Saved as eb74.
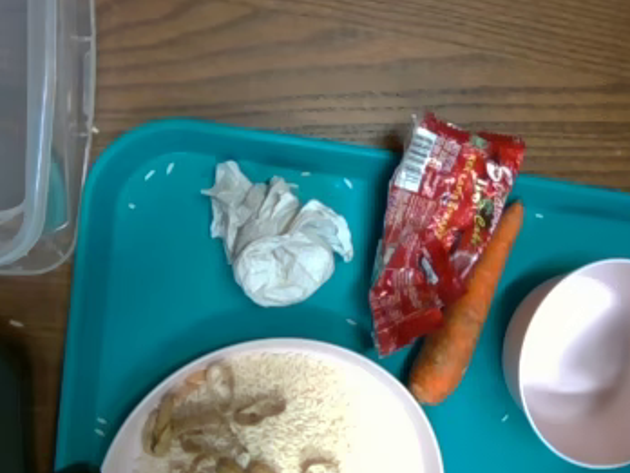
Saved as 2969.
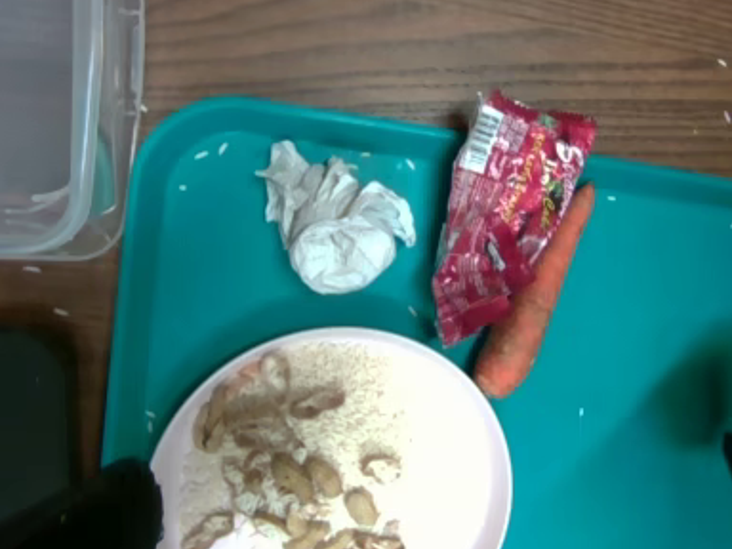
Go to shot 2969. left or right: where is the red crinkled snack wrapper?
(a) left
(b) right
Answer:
b
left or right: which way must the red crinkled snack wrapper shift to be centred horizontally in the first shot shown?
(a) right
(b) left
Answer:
b
